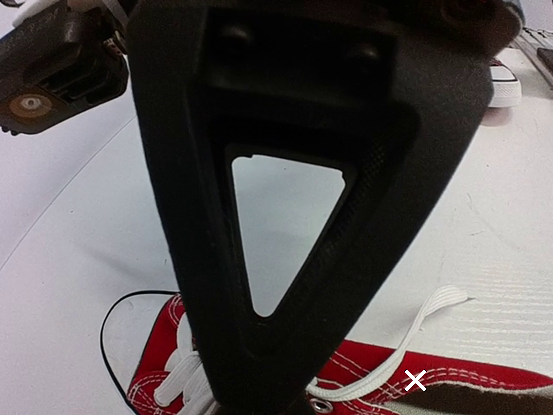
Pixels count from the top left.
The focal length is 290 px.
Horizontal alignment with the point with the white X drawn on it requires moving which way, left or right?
Right
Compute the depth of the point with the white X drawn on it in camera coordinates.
About 7.6 cm
